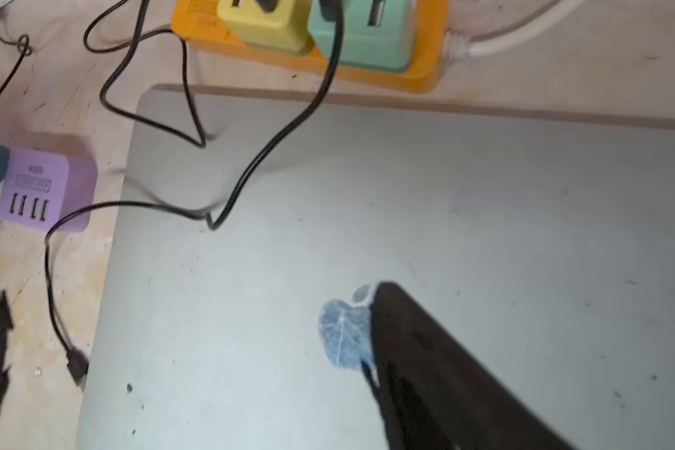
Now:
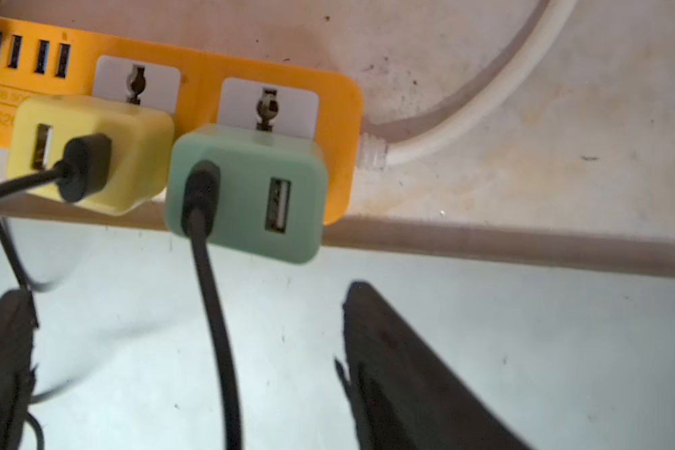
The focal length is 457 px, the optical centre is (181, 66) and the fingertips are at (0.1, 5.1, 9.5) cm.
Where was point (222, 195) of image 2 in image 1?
[342, 8]
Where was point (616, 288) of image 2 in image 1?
[666, 139]
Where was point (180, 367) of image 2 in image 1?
[305, 191]
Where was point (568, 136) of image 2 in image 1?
[631, 41]
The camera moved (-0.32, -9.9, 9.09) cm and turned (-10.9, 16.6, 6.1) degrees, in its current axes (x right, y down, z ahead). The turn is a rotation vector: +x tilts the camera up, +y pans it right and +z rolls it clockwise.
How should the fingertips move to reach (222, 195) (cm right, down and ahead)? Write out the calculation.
In image 1: (342, 8)
Lens distortion: small
Corrected for the turn = (342, 8) rotated by (10.9, -16.6, -6.1) degrees = (196, -88)
Parallax in y = -88 - 195 = -283 px
Pixels from centre = -88 - 66 = -154 px
Depth = (focal length * move down - pixels from centre * move ahead) / parallax = (457 * (-9.9) - (-154) * 9.09) / (-283) = (-4524.3 - (-1399.86)) / (-283) = -3124.44 / (-283) = 11.0 cm
Right of the camera ~ 1.0 cm
Down from the camera ~ 2.9 cm
From the fingertips = (right, down, depth) - fingertips = (1.0, 2.9, 11.0) - (0.1, 5.1, 9.5) = (0.9, -2.2, 1.5) cm
Between the fingers? no
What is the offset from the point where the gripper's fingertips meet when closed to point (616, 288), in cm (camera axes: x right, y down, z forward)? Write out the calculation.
In image 1: (666, 139)
Lens distortion: small
Corrected for the turn = (666, 139) rotated by (10.9, -16.6, -6.1) degrees = (445, 10)
Parallax in y = 10 - 288 = -278 px
Pixels from centre = 10 - 66 = -56 px
Depth = (focal length * move down - pixels from centre * move ahead) / parallax = (457 * (-9.9) - (-56) * 9.09) / (-278) = (-4524.3 - (-509.04)) / (-278) = -4015.26 / (-278) = 14.4 cm
Right of the camera ~ 13.8 cm
Down from the camera ~ 6.6 cm
From the fingertips = (right, down, depth) - fingertips = (13.8, 6.6, 14.4) - (0.1, 5.1, 9.5) = (13.7, 1.5, 4.9) cm
Between the fingers? no
